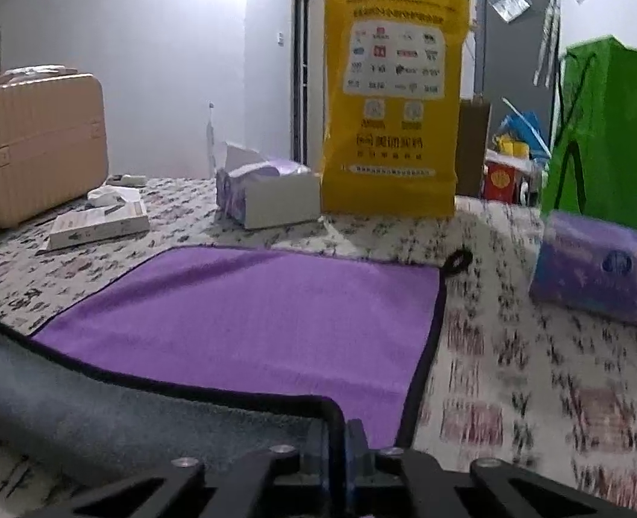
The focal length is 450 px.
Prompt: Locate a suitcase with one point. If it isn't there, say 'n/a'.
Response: (26, 142)

